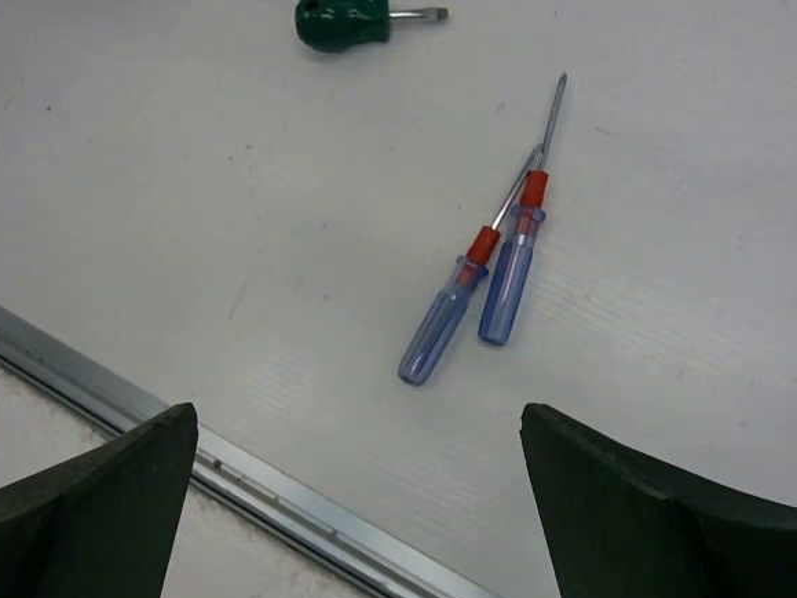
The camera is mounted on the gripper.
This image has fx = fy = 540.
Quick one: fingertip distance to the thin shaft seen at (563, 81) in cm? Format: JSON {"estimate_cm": 27.2}
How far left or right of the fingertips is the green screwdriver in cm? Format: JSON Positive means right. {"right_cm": -1.6}
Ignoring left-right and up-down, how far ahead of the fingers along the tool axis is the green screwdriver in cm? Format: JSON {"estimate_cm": 28.7}
